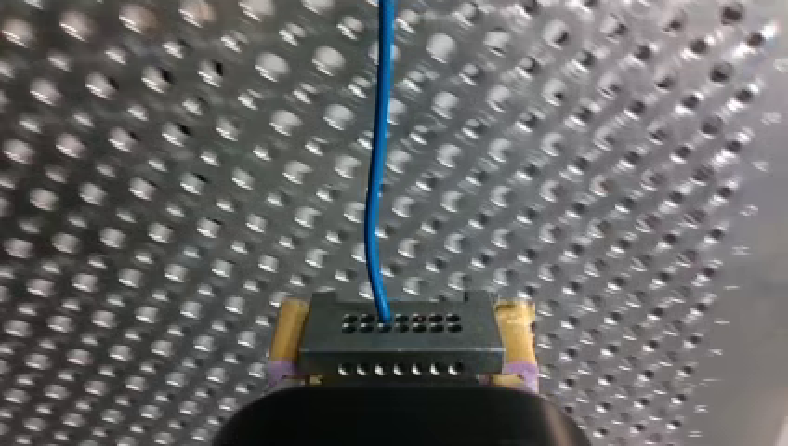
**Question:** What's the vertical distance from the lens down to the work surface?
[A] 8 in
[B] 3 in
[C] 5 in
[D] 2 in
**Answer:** [A] 8 in

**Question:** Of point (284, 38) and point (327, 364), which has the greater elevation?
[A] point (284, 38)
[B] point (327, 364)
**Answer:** [B] point (327, 364)

